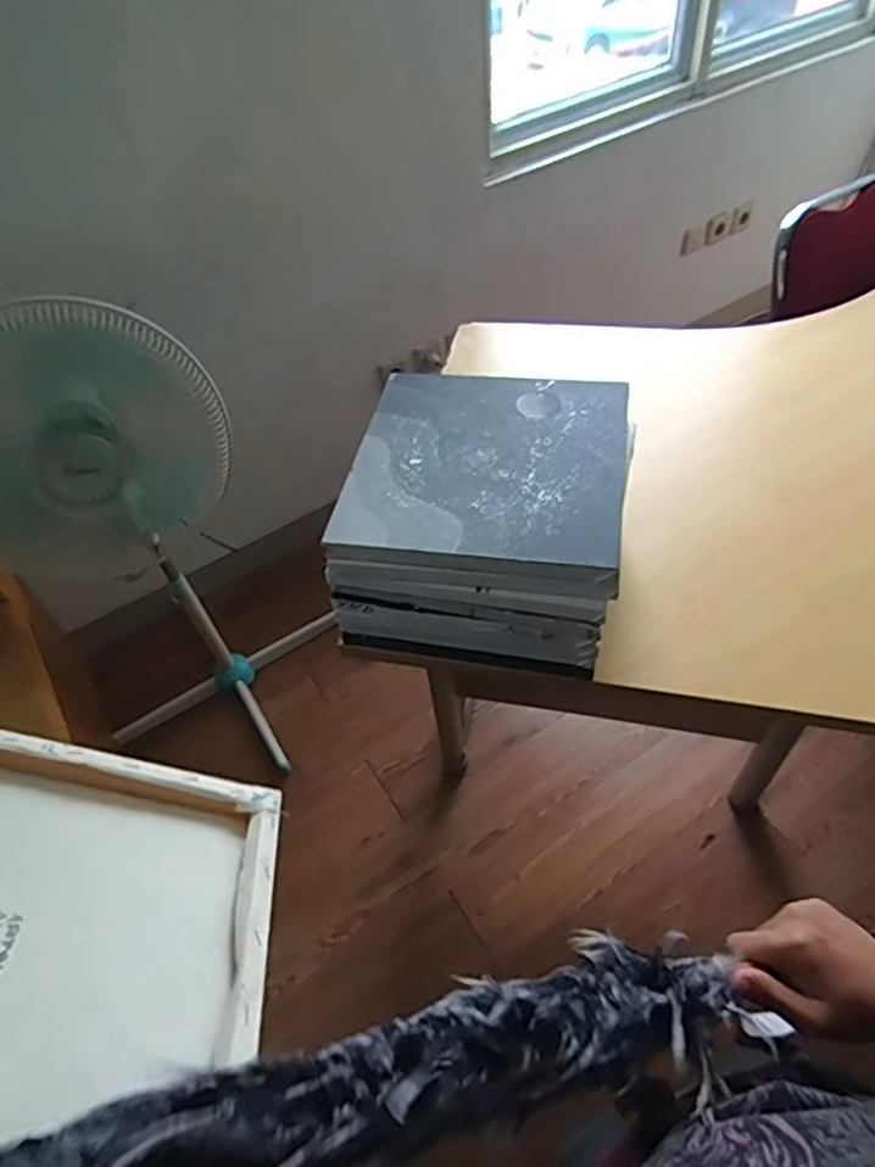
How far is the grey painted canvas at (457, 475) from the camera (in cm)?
78.2
